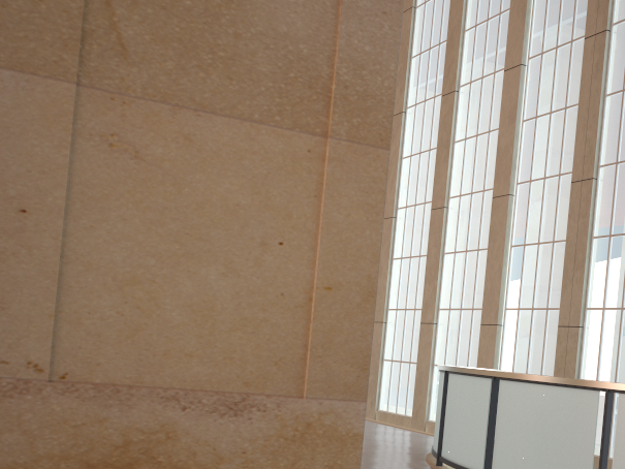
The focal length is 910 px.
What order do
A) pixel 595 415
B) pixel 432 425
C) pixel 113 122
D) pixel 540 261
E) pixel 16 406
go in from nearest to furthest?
pixel 16 406, pixel 113 122, pixel 595 415, pixel 540 261, pixel 432 425

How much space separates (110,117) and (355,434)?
3.05 metres

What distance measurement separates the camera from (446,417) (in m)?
15.2

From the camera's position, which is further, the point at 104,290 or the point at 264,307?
the point at 264,307

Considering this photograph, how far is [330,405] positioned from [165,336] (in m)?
1.42

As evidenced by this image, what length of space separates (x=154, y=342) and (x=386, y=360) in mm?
23459

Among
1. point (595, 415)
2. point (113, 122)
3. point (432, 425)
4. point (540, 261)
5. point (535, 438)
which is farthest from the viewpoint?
point (432, 425)

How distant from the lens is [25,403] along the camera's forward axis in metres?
6.32

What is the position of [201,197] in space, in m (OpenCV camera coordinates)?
(-0.82, -0.26, 6.97)

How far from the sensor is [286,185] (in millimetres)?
7242

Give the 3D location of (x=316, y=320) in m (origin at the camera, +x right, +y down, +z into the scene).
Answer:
(0.03, 0.68, 7.22)

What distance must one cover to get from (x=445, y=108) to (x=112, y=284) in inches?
894

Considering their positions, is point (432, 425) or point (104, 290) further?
point (432, 425)

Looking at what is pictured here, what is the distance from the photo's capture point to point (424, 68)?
30276 millimetres

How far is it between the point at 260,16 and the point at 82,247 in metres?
2.24

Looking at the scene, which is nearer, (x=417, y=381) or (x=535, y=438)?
(x=535, y=438)

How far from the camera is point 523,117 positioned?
2461 centimetres

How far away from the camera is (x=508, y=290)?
946 inches

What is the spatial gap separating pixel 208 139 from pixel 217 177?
11.0 inches

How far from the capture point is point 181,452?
6709mm

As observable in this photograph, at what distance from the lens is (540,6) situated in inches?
973

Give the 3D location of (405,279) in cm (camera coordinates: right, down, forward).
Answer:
(299, 144, 2938)

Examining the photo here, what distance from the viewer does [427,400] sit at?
87.8 ft
